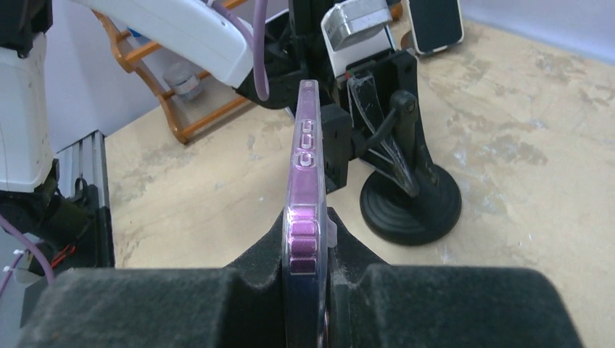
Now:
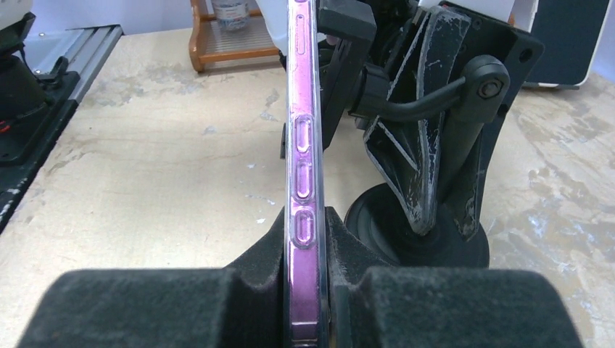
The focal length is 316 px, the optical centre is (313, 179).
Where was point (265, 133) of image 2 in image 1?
[259, 170]
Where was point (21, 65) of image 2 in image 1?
[62, 199]
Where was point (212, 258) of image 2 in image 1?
hidden
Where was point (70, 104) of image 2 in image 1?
[103, 210]
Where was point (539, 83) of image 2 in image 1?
[434, 50]
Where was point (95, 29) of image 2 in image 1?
[80, 142]
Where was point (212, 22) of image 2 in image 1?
[173, 97]
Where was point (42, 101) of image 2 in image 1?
[86, 217]
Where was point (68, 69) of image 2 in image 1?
[87, 185]
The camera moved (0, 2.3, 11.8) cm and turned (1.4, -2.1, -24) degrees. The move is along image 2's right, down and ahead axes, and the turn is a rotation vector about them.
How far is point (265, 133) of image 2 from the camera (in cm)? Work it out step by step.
In image 1: (259, 170)
Lens distortion: small
Corrected for the turn = (259, 170) rotated by (-1.4, 2.1, 24) degrees = (277, 159)
Shift in y = 159 - 133 = 26 px
Pixels from centre = 159 - 179 = -20 px
Depth = (focal length * move down - pixels from centre * move ahead) / shift = (316 * 2.3 - (-20) * 11.8) / 26 = (726.8 - (-236)) / 26 = 962.8 / 26 = 37.0 cm
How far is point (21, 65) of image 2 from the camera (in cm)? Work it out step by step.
In image 1: (62, 199)
Lens distortion: small
Corrected for the turn = (62, 199) rotated by (-1.4, 2.1, 24) degrees = (92, 107)
Shift in x = 92 - 21 = 71 px
Pixels from centre = 92 - 313 = -221 px
Depth = (focal length * move right - pixels from centre * move ahead) / shift = (316 * 0 - (-221) * 11.8) / 71 = (0 - (-2607.8)) / 71 = 2607.8 / 71 = 36.7 cm
